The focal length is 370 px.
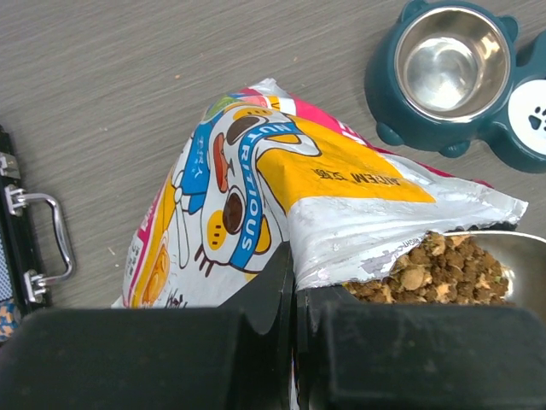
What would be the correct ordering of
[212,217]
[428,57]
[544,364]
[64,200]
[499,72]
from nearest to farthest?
[544,364]
[212,217]
[499,72]
[428,57]
[64,200]

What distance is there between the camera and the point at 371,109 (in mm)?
429

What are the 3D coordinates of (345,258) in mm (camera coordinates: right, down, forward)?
(22, 16, 109)

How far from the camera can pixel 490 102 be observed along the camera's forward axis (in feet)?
1.19

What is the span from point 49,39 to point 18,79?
62mm

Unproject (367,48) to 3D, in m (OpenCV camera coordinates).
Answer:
(0.117, -0.193, 0.446)

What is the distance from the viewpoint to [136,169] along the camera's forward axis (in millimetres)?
442

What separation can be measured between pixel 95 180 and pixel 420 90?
0.38 m

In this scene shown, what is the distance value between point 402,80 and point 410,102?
0.03m

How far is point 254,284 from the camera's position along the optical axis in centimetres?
10.0

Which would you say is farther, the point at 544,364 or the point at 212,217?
the point at 212,217

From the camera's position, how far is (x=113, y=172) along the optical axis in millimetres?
444

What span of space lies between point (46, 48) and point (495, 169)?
0.56 meters

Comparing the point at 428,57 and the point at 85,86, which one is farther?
the point at 85,86

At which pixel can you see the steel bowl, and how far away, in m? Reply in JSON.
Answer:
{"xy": [451, 64], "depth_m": 0.396}

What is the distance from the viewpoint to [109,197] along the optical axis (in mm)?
439

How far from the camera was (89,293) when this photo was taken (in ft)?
1.39

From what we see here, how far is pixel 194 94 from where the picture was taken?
0.45 metres
